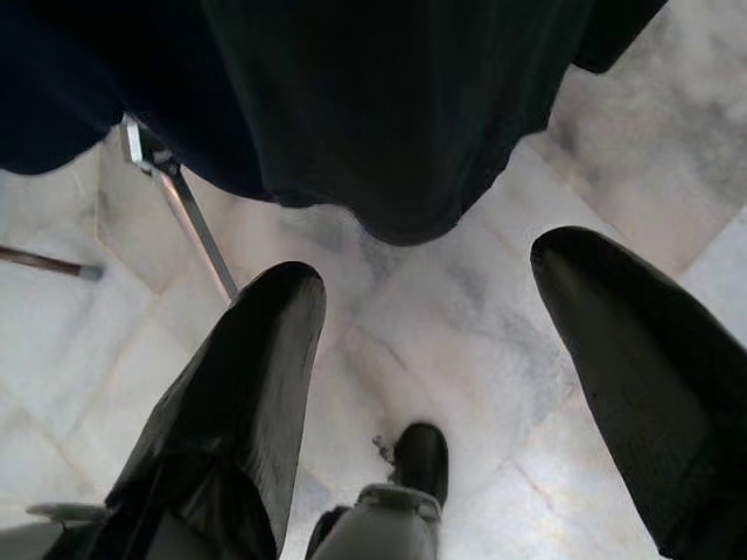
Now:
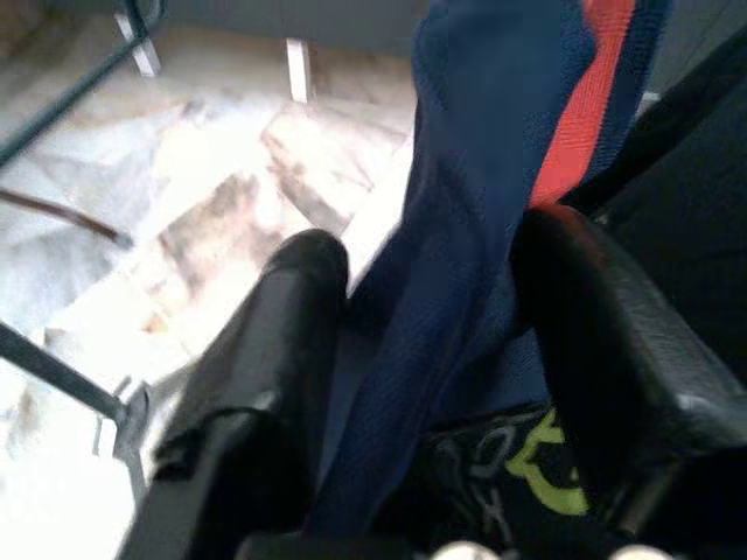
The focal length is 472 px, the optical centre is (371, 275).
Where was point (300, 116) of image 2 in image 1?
out of view
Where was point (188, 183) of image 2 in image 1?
out of view
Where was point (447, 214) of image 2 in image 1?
moved
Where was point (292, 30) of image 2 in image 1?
out of view
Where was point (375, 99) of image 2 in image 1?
out of view
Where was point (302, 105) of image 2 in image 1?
out of view
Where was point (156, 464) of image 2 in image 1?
on the gripper
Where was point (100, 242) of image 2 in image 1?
out of view
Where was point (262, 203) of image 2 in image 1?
out of view
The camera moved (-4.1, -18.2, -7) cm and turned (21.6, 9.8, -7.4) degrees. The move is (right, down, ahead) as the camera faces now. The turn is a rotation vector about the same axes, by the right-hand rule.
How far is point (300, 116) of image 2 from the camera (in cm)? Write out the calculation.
Same point in image 1: out of view, so can't triangulate
Depth ~ 111.4 cm
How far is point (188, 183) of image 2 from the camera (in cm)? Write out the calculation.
Same point in image 1: out of view, so can't triangulate
Depth ~ 100.2 cm
